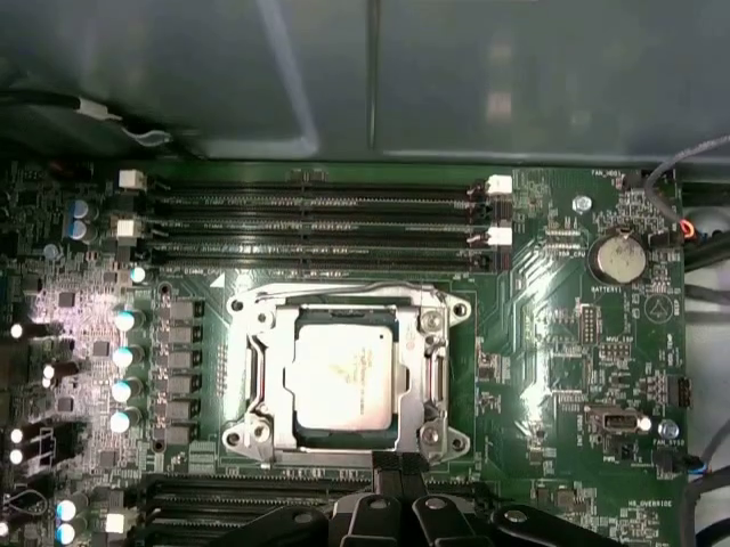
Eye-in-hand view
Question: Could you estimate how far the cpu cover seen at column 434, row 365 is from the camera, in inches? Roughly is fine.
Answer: 7

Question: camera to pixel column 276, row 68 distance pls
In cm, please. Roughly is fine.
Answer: 13

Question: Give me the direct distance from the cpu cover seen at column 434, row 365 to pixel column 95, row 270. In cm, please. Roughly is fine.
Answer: 15

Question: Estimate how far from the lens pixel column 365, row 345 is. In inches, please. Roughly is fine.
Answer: 7

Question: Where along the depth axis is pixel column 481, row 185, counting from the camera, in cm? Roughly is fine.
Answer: 18

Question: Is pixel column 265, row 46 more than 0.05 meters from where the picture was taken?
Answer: yep

